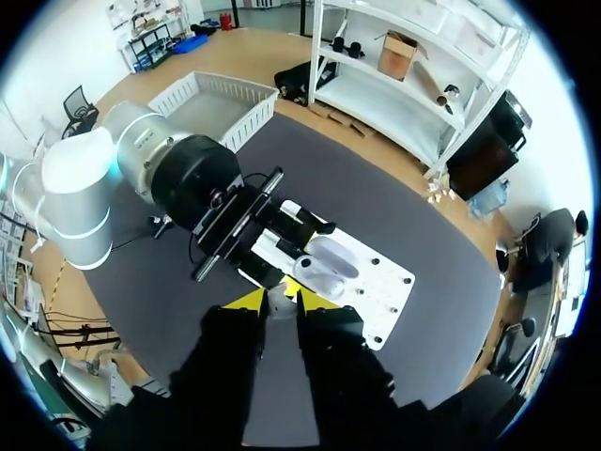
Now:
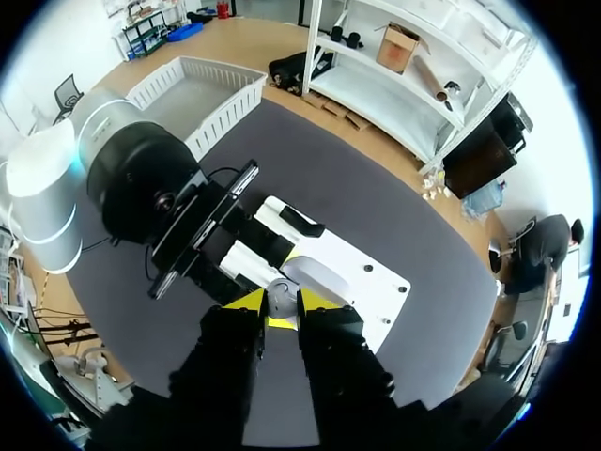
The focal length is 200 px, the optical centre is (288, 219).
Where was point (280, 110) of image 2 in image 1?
[289, 122]
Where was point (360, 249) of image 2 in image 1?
[367, 245]
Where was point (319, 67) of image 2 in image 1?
[323, 77]
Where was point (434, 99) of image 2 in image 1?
[434, 103]
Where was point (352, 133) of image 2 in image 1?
[358, 141]
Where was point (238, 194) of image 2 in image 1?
[268, 193]
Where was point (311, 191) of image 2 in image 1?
[322, 195]
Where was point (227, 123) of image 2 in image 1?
[245, 135]
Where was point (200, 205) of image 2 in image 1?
[239, 202]
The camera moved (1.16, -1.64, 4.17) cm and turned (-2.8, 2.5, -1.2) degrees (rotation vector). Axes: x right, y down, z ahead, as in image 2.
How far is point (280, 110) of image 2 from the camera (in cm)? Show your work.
Same point in image 1: (289, 122)
Lens distortion: too large to triangulate
Depth by eye ≈ 39.4 cm
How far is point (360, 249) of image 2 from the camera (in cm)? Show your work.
Same point in image 1: (367, 245)
Lens distortion: small
Corrected for the turn = (367, 245) rotated by (2.8, -2.5, 1.2) degrees = (356, 236)
Disparity in y = 236 - 249 = -13 px
Pixels from centre = 236 - 219 = 17 px
Depth = (focal length * move down - pixels from centre * move ahead) / disparity = (200 * (-1.64) - 17 * 4.17) / (-13) = (-328 - 70.89) / (-13) = -398.89 / (-13) = 30.7 cm
